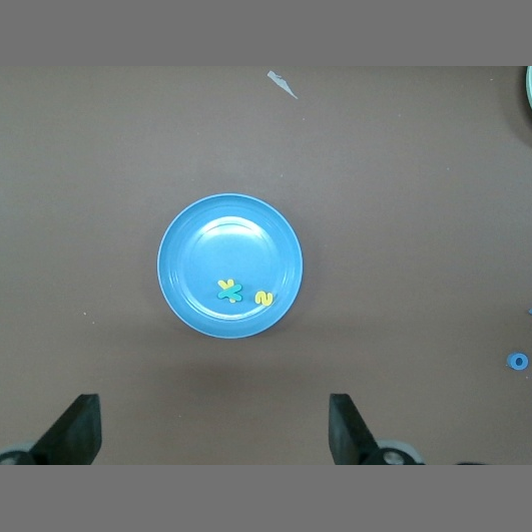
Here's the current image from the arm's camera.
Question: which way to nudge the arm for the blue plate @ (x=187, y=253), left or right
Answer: left

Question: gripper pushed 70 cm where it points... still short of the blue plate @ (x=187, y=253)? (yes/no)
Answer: No.

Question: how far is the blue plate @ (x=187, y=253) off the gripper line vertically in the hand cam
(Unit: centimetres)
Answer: up 3.3

